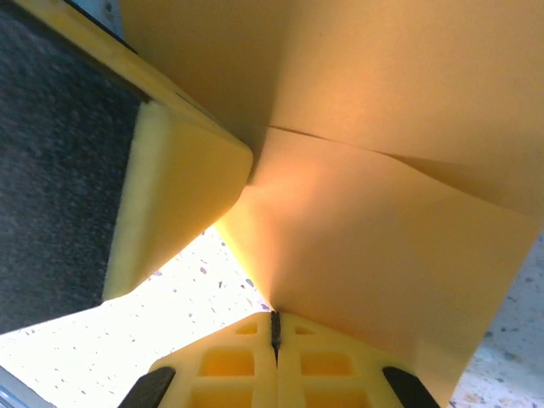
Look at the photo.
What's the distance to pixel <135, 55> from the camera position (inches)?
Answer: 3.1
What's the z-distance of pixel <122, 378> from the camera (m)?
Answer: 0.149
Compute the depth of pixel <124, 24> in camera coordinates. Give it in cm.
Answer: 8.4
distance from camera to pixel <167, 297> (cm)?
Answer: 11.5
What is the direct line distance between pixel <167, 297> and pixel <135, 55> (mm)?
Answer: 77
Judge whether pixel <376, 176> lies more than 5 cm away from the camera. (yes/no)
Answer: Yes
